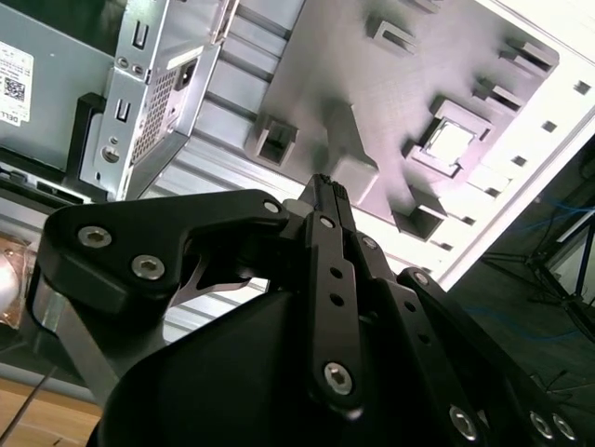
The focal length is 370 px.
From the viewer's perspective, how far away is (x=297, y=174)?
0.38m

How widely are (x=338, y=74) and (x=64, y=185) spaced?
235mm

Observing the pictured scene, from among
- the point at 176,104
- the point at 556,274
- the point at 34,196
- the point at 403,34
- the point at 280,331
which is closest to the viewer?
the point at 280,331

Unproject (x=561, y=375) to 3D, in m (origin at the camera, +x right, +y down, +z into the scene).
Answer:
(1.337, 0.780, 1.839)

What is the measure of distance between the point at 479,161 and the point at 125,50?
32.8 centimetres

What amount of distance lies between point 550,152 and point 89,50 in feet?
1.32

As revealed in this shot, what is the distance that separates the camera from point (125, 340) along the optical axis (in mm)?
71

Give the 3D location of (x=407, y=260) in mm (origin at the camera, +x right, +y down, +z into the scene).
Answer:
(134, 47, 443)

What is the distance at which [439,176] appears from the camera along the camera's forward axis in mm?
375

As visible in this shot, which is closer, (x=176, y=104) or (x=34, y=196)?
(x=34, y=196)

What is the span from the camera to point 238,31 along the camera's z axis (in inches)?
12.51

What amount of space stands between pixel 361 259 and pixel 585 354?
2.22m

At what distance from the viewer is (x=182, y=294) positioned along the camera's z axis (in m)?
0.10

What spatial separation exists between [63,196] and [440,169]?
0.32 metres

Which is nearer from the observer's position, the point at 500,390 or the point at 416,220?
the point at 500,390

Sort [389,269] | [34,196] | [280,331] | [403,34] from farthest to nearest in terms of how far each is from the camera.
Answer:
[403,34] > [34,196] > [389,269] > [280,331]

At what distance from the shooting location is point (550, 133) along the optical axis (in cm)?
35.5

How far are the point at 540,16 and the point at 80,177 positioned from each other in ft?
1.21

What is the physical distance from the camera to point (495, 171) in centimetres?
37.8

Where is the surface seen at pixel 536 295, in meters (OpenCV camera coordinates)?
(1.022, 0.316, 1.550)

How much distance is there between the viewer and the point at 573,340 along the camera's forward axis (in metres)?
1.70

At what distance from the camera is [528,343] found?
171.5cm

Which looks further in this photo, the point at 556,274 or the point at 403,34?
the point at 556,274
